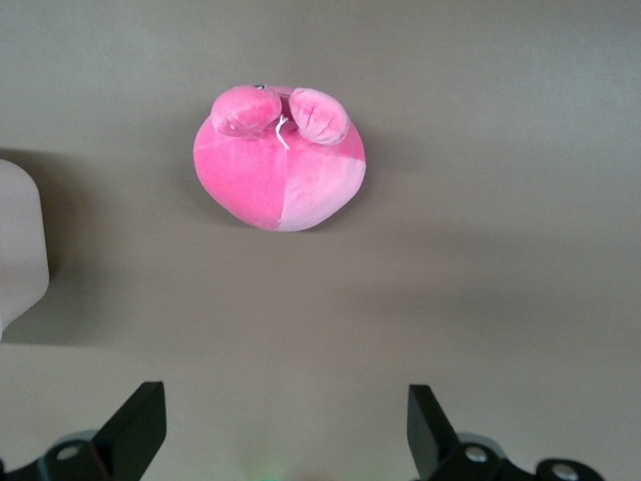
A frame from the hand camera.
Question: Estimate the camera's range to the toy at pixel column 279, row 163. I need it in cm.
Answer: 37.4 cm

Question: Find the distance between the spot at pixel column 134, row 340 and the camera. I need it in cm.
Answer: 59.0 cm

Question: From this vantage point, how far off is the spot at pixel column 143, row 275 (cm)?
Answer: 56.3 cm

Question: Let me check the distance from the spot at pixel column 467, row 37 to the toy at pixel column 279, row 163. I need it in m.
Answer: 0.295 m

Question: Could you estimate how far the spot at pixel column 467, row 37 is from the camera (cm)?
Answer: 49.0 cm

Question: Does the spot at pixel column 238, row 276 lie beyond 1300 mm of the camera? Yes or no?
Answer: No

